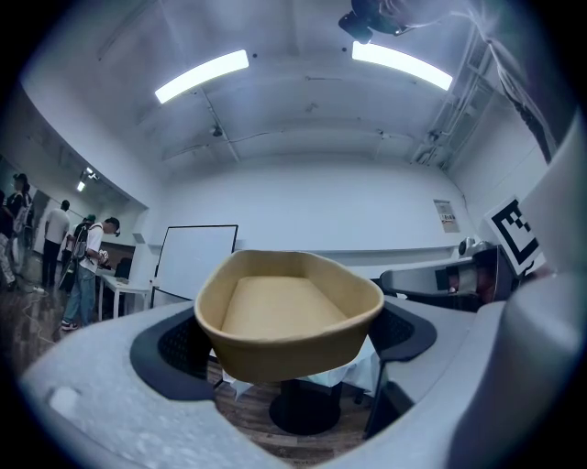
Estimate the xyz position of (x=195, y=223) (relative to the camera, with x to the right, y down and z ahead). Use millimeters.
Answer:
(-1468, -150, 1811)

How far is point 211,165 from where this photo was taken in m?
2.282

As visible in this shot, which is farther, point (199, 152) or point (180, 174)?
point (180, 174)

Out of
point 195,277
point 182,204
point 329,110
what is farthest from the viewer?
point 182,204

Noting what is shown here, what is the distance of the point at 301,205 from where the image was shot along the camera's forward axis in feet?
5.777

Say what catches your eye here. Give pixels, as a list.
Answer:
- small notice (446,214)

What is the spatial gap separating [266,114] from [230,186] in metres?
1.212

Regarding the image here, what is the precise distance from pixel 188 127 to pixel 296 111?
70.50 inches

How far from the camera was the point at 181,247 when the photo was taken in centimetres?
148.3

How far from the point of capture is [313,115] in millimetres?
1642

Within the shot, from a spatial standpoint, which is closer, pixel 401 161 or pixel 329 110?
pixel 329 110

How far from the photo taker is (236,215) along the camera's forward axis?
1.789 metres

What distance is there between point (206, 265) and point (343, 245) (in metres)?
1.560

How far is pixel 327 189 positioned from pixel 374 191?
0.685 metres

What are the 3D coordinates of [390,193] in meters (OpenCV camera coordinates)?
(1.403, -0.575, 1.737)

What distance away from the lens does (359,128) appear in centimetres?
170.5

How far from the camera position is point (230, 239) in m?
1.466

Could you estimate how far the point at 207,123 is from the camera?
5.322 ft
